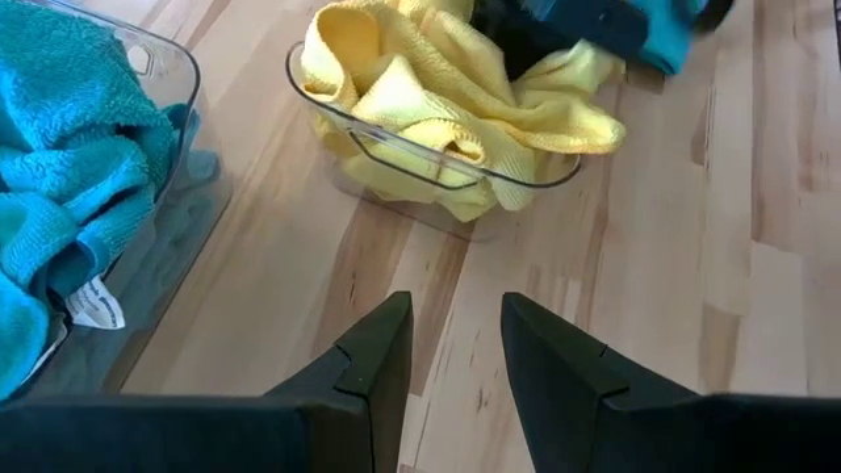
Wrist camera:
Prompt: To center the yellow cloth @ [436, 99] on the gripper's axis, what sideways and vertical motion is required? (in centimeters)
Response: 0.4 cm left / 5.0 cm up.

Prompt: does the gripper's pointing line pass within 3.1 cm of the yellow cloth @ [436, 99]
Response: Nope.

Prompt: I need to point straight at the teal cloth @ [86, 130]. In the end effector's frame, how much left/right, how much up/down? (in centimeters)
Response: 16.2 cm left / 3.7 cm up.

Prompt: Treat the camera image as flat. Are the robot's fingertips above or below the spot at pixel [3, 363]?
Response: Above.

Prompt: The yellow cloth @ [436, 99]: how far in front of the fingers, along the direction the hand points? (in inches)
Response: Approx. 4.4 in.

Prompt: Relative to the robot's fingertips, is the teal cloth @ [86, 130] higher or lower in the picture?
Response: Higher.

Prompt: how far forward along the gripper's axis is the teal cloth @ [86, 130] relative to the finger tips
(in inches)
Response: Approx. 3.8 in.

